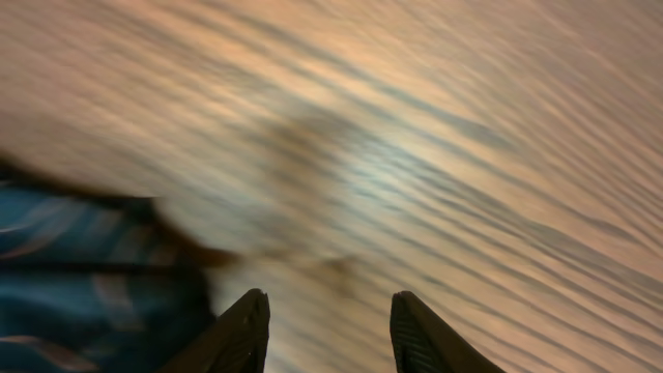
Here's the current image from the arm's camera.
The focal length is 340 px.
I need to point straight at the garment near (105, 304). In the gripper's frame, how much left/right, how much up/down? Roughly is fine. It's 0.09 m left and 0.02 m down in the gripper's frame.
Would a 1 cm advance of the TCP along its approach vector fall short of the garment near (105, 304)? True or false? True
